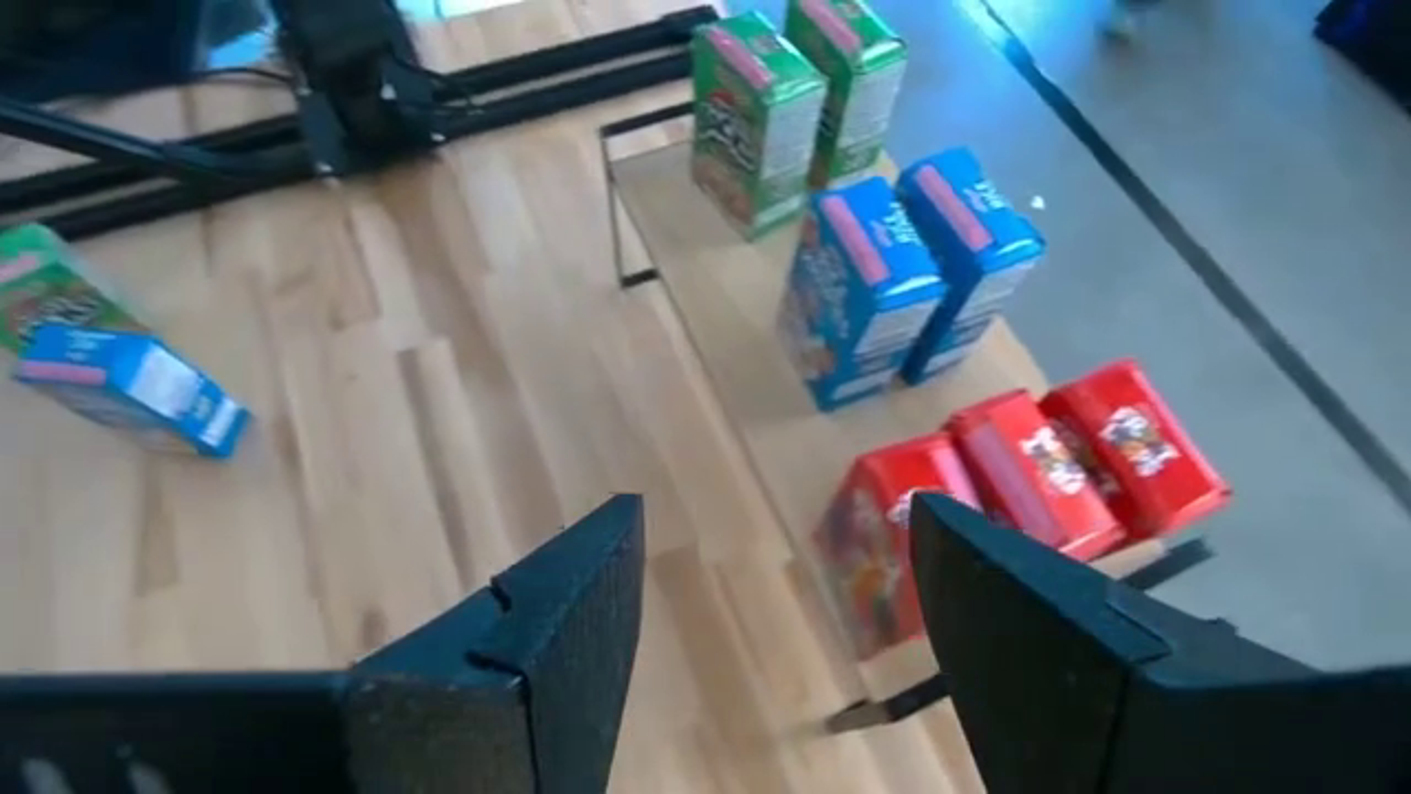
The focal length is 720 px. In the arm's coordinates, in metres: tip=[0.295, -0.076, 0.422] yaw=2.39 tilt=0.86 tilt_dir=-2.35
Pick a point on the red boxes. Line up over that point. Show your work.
Red boxes: at (1026, 473)
Spot straight below the gripper: (714, 730)
Error right in the picture ≈ 0.119 m
Error up in the picture ≈ 0.077 m
Picture right, in the arm's axes = (cos(yaw), sin(yaw)) = (cos(2.39), sin(2.39)) = (-0.731, 0.683)
Picture up, in the arm's axes = (-sin(yaw), cos(yaw)) = (-0.683, -0.731)
Move = error right × picture right + error up × picture up = 0.119 × (-0.731, 0.683) + 0.077 × (-0.683, -0.731) = (-0.140, 0.025) m
Target = tip + move = (0.295, -0.076) + (-0.140, 0.025) = (0.155, -0.051) m
Distance to move = √((-0.140)² + 0.025²) = 0.142 m
Lined up before the move (within 0.02 m)? 0.142 ≥ 0.02, so no
